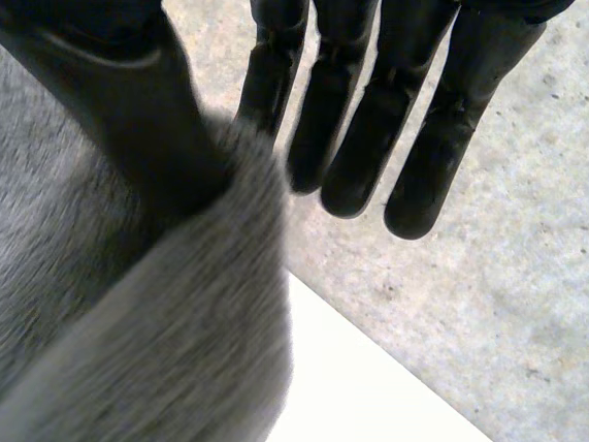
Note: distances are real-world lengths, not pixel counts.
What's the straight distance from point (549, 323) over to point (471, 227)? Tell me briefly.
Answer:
The distance from point (549, 323) to point (471, 227) is 5.9 in.
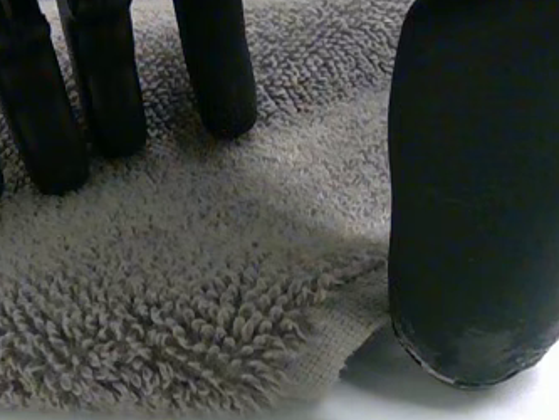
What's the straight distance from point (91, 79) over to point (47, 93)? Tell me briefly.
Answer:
The distance from point (91, 79) to point (47, 93) is 0.6 in.
